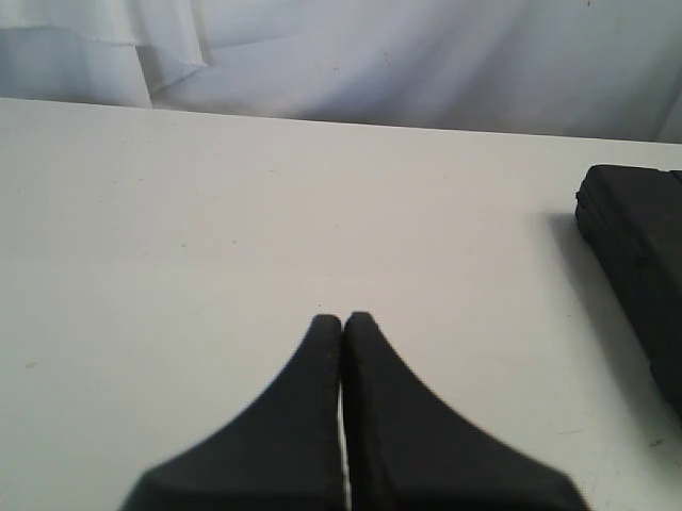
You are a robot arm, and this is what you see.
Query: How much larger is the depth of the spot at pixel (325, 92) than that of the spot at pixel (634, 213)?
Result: The spot at pixel (325, 92) is 0.379 m farther back.
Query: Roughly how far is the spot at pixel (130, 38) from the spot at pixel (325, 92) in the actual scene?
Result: The distance is about 0.280 m.
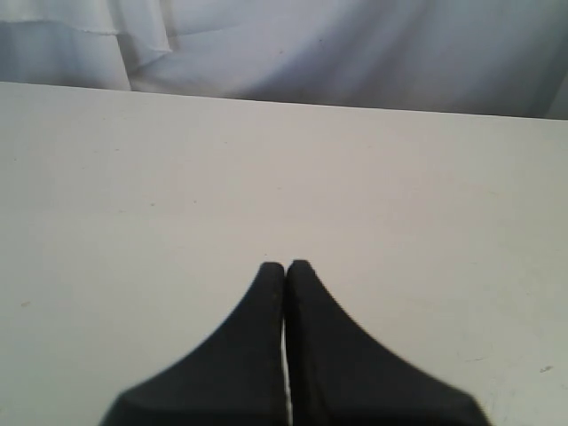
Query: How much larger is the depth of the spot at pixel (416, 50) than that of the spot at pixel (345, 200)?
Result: The spot at pixel (416, 50) is 0.297 m farther back.
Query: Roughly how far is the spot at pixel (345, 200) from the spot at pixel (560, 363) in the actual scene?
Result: The distance is about 0.229 m.
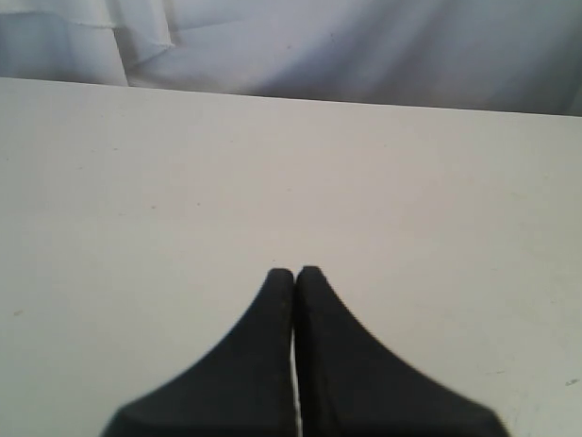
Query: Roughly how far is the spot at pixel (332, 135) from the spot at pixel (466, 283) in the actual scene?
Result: The distance is about 0.266 m.
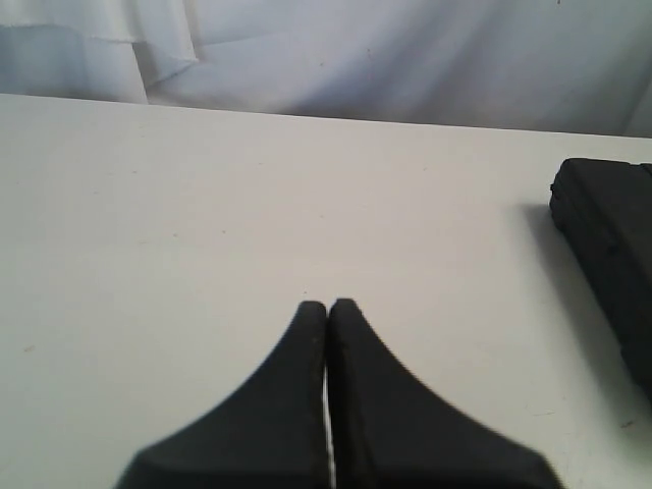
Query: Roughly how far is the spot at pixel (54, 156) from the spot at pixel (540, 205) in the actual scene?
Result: The distance is about 0.519 m.
